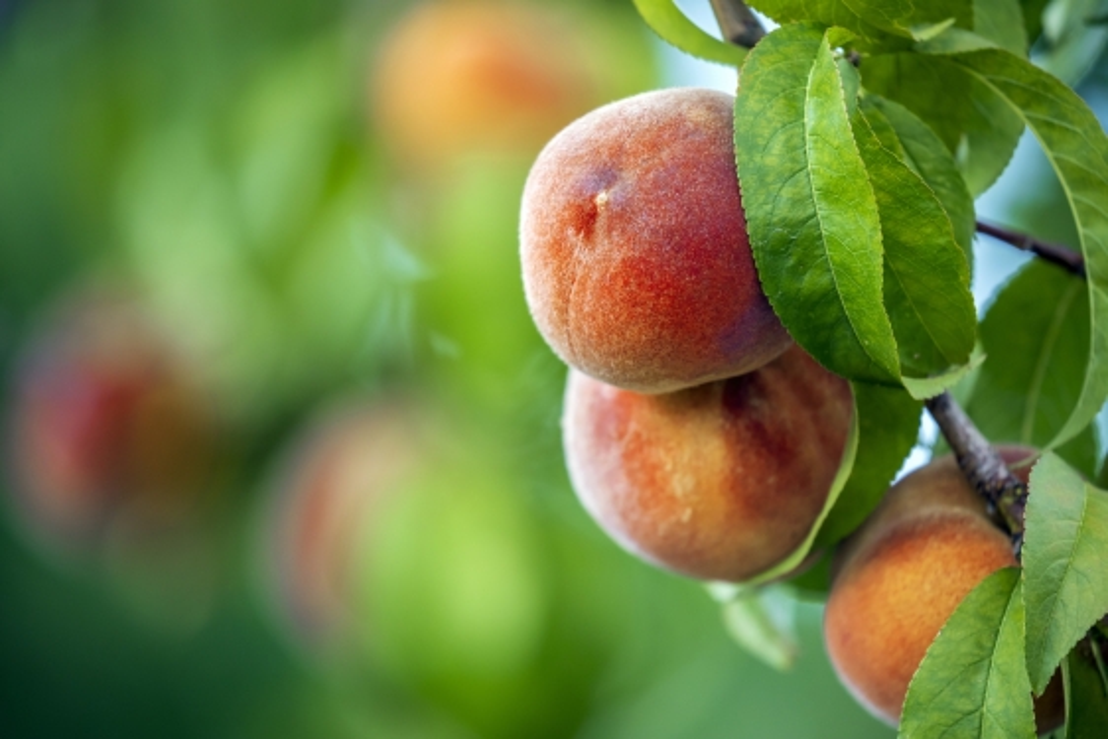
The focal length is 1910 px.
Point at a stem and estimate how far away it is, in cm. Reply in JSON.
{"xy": [982, 466], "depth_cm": 48.2}
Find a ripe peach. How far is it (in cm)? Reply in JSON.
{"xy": [647, 247], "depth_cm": 43.8}
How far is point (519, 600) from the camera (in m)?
0.707
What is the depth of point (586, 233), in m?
0.446
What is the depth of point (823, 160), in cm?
42.0
